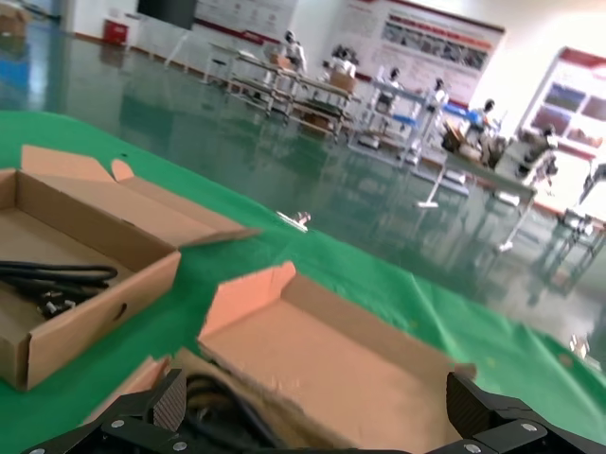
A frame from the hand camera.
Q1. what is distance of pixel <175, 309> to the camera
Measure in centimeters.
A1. About 40.7cm from the camera.

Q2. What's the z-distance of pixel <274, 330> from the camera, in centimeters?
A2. Pixel <274, 330> sits about 40.8cm away.

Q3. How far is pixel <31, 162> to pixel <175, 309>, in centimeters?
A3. Somewhere around 29.4cm.

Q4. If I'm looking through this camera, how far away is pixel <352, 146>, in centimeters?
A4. Maybe 541.9cm.

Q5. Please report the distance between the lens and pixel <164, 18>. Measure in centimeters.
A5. 637.2cm or so.

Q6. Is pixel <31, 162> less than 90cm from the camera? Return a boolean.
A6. true

